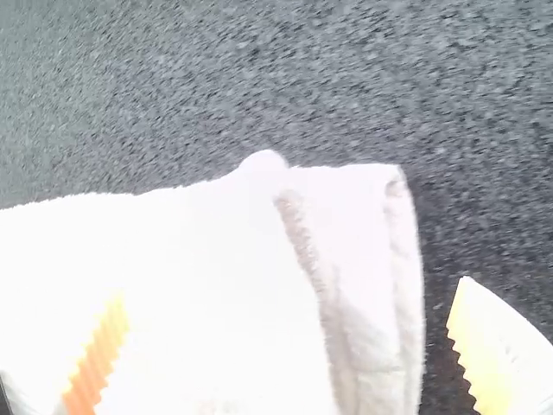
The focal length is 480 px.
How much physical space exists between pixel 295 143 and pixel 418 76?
41mm

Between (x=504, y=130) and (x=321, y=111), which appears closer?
(x=504, y=130)

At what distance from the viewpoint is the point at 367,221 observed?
0.375ft

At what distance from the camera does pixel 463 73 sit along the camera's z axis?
11.1cm

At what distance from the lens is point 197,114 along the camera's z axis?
152mm

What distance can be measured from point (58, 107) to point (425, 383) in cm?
18.5

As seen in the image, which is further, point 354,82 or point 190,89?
point 190,89

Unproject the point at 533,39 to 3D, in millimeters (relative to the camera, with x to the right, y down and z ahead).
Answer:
(66, -47, 100)

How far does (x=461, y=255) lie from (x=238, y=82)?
8.4cm

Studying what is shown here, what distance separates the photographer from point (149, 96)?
16.1 cm

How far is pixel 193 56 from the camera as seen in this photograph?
0.15 meters

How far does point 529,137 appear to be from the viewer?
0.10m

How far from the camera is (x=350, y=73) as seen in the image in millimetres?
126

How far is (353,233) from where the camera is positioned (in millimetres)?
114

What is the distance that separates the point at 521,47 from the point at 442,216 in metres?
0.05

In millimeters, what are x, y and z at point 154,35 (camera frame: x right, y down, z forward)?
(-47, -67, 159)

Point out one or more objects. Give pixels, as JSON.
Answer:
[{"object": "towel", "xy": [198, 285]}]
